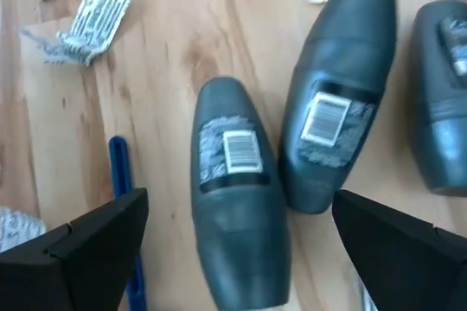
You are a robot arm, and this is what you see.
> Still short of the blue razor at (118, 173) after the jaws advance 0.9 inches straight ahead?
yes
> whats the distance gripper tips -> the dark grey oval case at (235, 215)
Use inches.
Estimated at 0.5 inches.
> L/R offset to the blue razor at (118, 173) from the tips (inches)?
Looks like 2.6 inches to the left.
